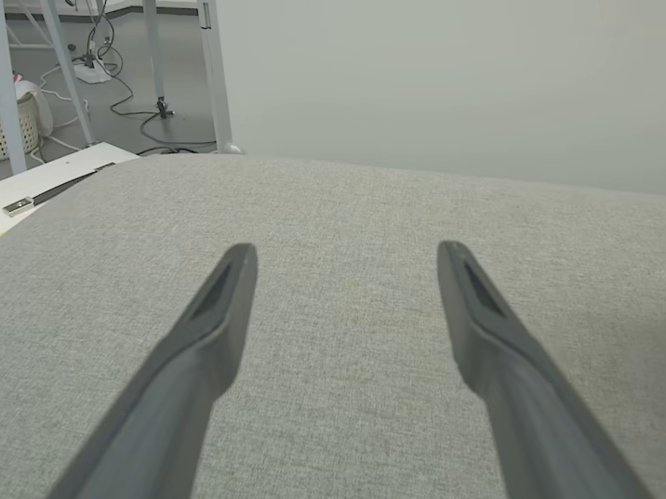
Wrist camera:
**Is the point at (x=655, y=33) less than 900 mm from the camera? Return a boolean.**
true

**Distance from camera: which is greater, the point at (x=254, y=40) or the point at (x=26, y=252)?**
the point at (x=254, y=40)

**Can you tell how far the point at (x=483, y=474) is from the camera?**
179 mm

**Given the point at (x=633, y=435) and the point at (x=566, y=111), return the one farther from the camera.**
the point at (x=566, y=111)

